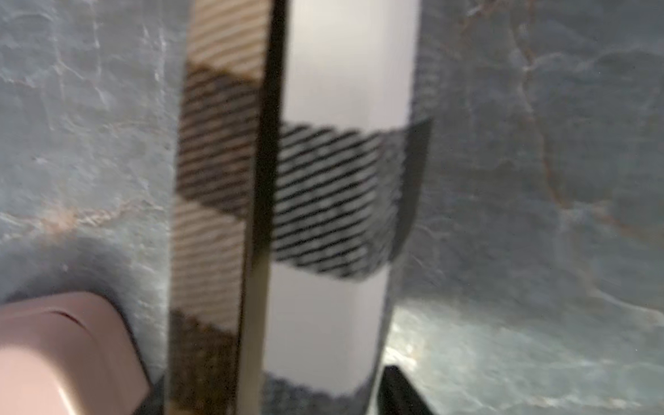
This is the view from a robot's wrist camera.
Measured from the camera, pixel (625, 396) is 0.12 metres away.
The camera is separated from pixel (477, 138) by 0.10 metres.
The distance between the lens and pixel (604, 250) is 0.11 metres.
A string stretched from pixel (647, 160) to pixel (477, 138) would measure 0.04 metres.
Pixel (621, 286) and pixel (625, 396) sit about 0.03 metres from each other.
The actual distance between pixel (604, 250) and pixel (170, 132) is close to 0.12 metres.
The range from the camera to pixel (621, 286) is 0.11 metres.
